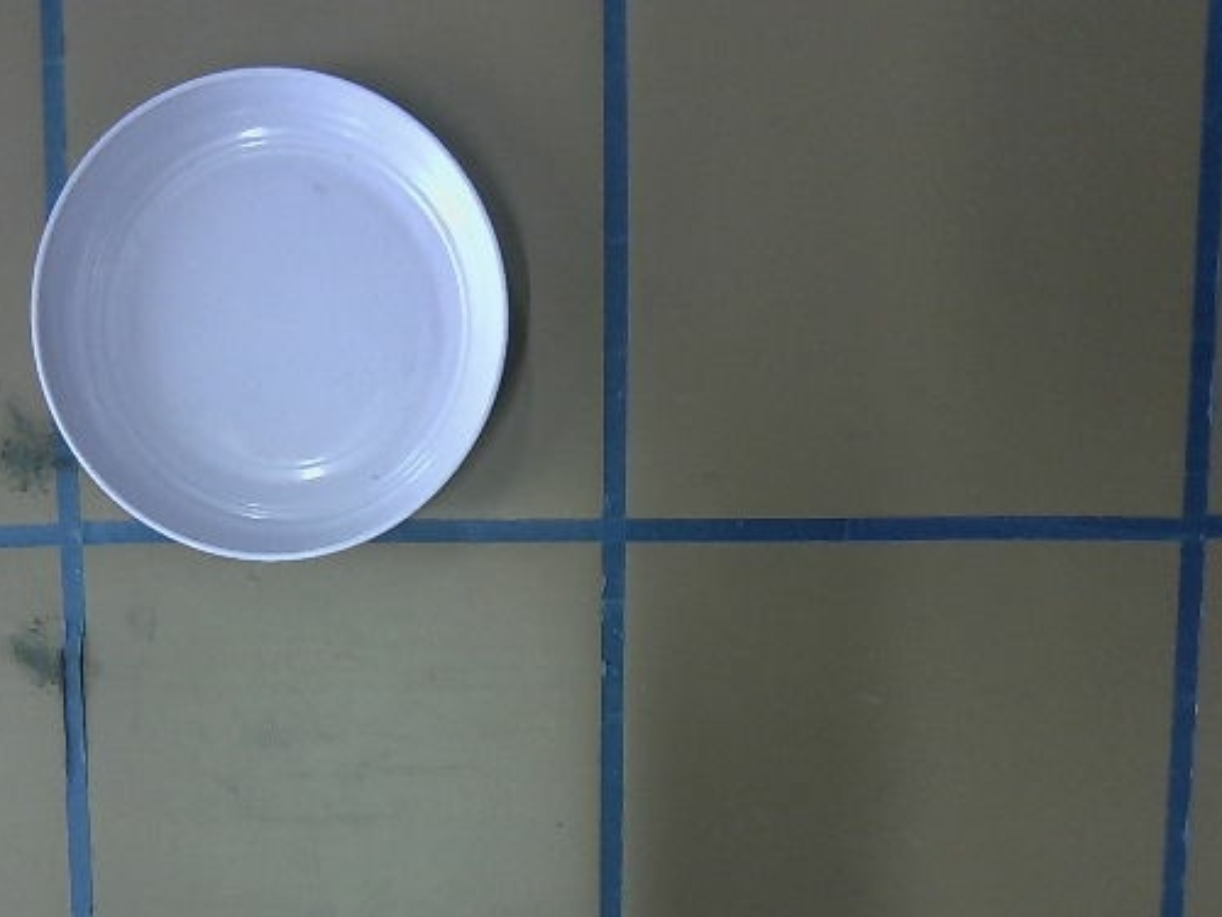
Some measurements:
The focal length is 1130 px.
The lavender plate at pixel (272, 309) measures 20.0 cm across.
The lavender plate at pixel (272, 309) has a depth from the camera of 48.7 cm.
